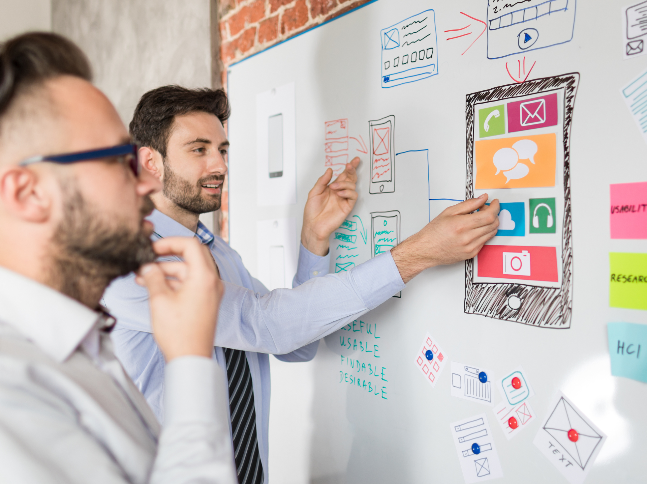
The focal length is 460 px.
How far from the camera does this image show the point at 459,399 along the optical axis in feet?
3.89

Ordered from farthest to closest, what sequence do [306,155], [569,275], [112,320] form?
[306,155] → [569,275] → [112,320]

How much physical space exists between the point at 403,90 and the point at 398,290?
1.93ft

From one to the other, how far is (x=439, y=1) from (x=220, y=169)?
0.85m

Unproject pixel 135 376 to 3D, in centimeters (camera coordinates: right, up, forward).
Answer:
(-54, -39, 131)

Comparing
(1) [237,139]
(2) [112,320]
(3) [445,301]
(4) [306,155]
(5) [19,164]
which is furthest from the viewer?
(1) [237,139]

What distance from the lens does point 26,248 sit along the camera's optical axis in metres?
0.62

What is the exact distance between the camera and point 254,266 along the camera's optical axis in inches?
78.7

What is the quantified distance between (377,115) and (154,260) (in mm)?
899

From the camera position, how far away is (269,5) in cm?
190

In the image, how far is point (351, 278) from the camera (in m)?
1.17

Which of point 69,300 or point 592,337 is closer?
point 69,300

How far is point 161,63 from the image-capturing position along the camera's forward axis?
2.60 metres

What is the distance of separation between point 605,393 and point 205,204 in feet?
4.01

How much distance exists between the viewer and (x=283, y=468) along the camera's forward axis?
180cm

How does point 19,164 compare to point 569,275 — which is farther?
point 569,275

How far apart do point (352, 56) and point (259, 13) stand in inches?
27.9

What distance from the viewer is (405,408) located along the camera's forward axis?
132cm

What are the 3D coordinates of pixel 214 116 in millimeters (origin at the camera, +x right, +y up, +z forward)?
(-391, 451, 1640)

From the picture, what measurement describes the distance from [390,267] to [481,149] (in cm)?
37

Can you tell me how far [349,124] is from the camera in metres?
1.50

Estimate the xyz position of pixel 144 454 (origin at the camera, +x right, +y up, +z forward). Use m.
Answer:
(-0.23, -0.28, 0.60)

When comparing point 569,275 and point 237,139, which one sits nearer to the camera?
point 569,275
